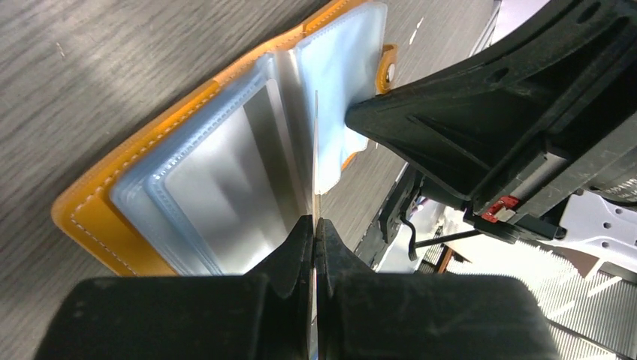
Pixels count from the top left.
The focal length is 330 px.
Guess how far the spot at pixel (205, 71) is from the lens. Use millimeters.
103 millimeters
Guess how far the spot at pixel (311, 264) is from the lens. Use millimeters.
91 millimeters
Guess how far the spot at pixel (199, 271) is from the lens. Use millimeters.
118 millimeters
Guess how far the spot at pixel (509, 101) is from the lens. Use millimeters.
142 millimeters
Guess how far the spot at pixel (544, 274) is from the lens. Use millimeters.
3838 millimeters
